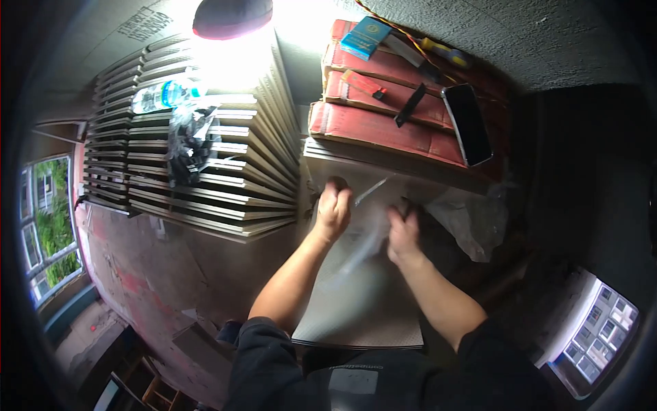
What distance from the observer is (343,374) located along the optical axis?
242 mm

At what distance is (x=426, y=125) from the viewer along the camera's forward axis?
0.34 m

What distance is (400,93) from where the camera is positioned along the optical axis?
33.1cm

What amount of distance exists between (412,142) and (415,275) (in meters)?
0.25

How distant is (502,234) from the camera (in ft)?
1.84

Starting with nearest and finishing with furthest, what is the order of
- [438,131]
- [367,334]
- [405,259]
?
[438,131] < [405,259] < [367,334]

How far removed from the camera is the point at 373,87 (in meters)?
0.31

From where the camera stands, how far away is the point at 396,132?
0.34m

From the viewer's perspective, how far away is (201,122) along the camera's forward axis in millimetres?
299

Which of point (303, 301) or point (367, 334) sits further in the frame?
point (367, 334)

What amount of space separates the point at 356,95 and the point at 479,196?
45.8cm

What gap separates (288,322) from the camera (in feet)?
1.08

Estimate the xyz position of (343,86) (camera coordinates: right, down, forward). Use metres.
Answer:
(-0.002, -0.211, 0.320)

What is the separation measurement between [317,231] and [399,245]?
16.0cm

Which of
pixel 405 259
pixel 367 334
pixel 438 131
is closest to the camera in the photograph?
pixel 438 131

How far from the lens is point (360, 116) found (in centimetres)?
33.4

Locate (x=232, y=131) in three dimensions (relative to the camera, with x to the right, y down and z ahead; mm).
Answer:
(-210, -146, 337)

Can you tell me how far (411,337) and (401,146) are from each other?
1.780ft

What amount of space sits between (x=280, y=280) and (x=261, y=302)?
56 mm

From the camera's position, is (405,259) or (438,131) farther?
(405,259)

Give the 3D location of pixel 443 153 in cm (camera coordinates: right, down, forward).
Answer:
(18.3, -10.2, 35.1)

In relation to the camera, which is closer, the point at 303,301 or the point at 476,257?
the point at 303,301

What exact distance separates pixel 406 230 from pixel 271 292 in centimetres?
27.7
